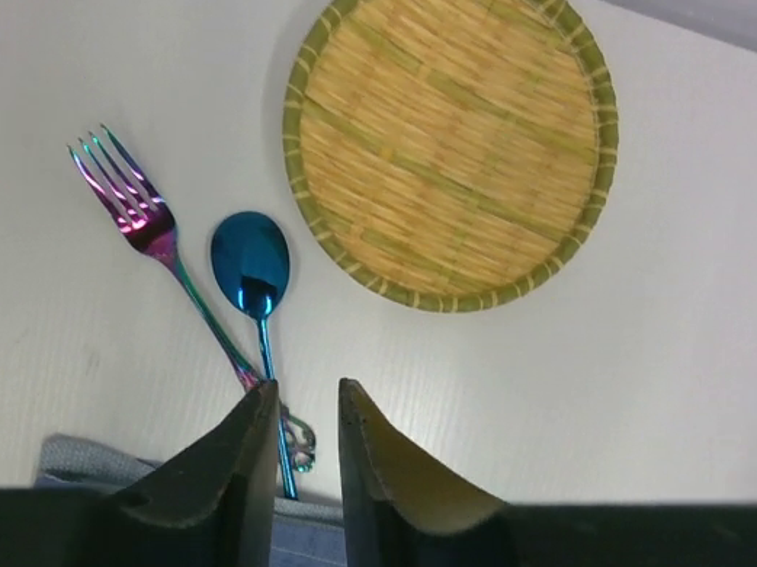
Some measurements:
**Question:** What lateral offset do the fingertips have to make up to be aligned with the round woven bamboo tray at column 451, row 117? Roughly is fine.
**Answer:** 0.08 m right

**Question:** Before grasping the fork, does the gripper need to go left? Write 1 for yes and 0 for no.
**Answer:** 1

**Question:** What's the depth to the round woven bamboo tray? Roughly is fine.
**Answer:** 0.30 m

**Question:** Please report the left/right offset of the blue spoon from the gripper. Roughly is fine.
**Answer:** 0.03 m left

